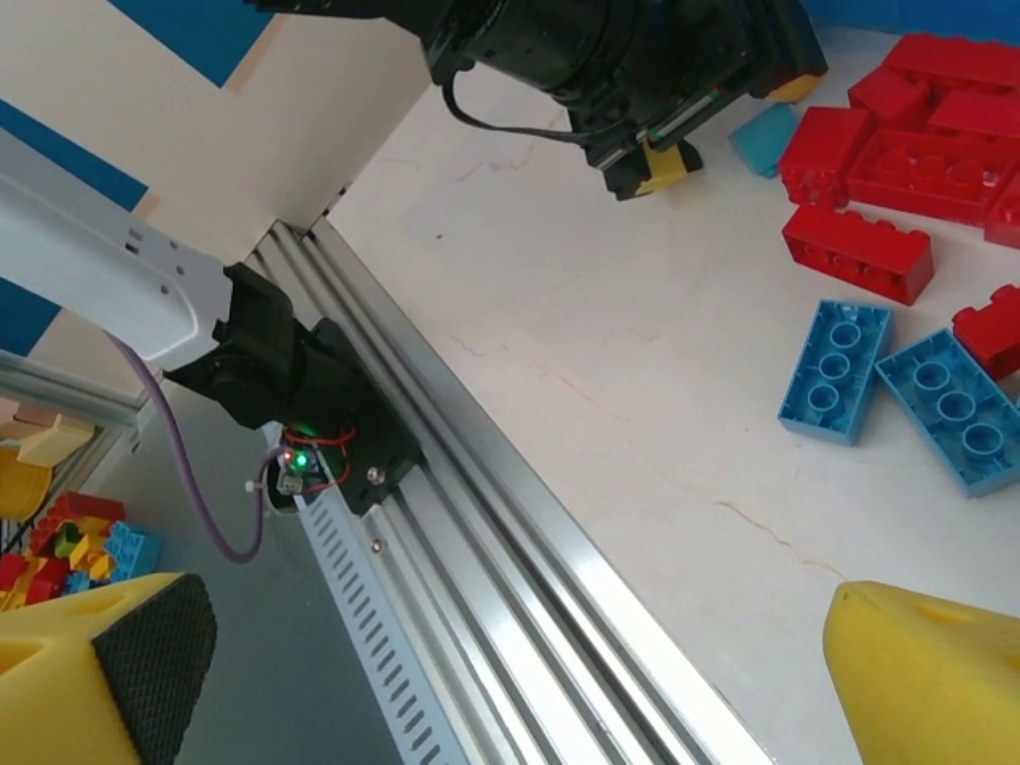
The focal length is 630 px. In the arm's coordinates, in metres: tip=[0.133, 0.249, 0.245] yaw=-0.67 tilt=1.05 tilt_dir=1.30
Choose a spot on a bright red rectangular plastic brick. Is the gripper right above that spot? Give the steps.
Bright red rectangular plastic brick: at (936, 176)
Where the gripper would land: (814, 664)
Gap right in the image ~ 0.098 m
Gap up in the image ~ 0.208 m
Image right, in the arm's axes = (cos(yaw), sin(yaw)) = (cos(-0.67), sin(-0.67)) = (0.784, -0.621)
Image up, in the arm's axes = (-sin(yaw), cos(yaw)) = (0.621, 0.784)
Move = gap right * image right + gap up * image up = 0.098 * (0.784, -0.621) + 0.208 * (0.621, 0.784) = (0.206, 0.102) m
New position = tip + move = (0.133, 0.249) + (0.206, 0.102) = (0.339, 0.351) m
Length of the move = sqrt(0.206**2 + 0.102**2) = 0.230 m
Lined up (within 0.02 m)? 0.230 >= 0.02, so no
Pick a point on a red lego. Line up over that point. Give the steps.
Red lego: at (886, 262)
Where the gripper would land: (814, 664)
Gap right in the image ~ 0.068 m
Gap up in the image ~ 0.165 m
Image right, in the arm's axes = (cos(yaw), sin(yaw)) = (cos(-0.67), sin(-0.67)) = (0.784, -0.621)
Image up, in the arm's axes = (-sin(yaw), cos(yaw)) = (0.621, 0.784)
Move = gap right * image right + gap up * image up = 0.068 * (0.784, -0.621) + 0.165 * (0.621, 0.784) = (0.156, 0.087) m
New position = tip + move = (0.133, 0.249) + (0.156, 0.087) = (0.289, 0.336) m
Length of the move = sqrt(0.156**2 + 0.087**2) = 0.179 m
Already lined up (within 0.02 m)? 0.179 >= 0.02, so no
